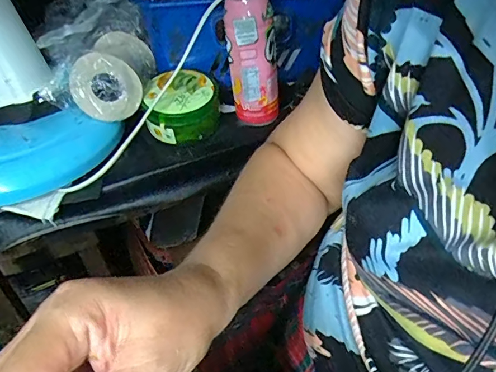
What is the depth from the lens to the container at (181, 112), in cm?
58.2
